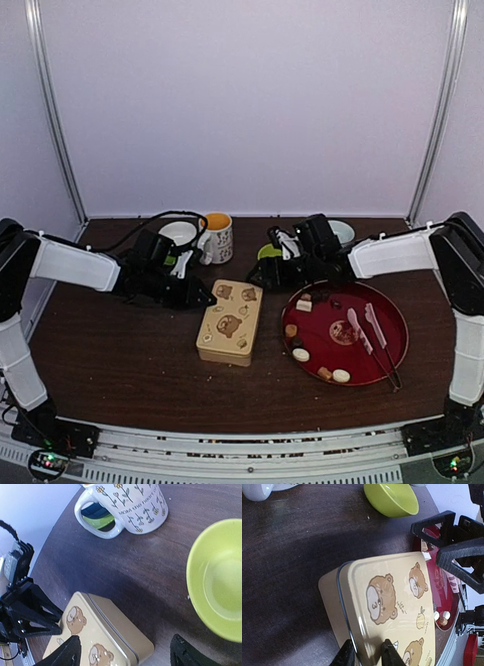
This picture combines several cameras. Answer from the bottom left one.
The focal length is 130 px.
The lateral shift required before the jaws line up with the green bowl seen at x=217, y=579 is 11cm right.
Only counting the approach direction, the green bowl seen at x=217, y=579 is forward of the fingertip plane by 4cm.
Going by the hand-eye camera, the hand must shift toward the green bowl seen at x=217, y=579 up.
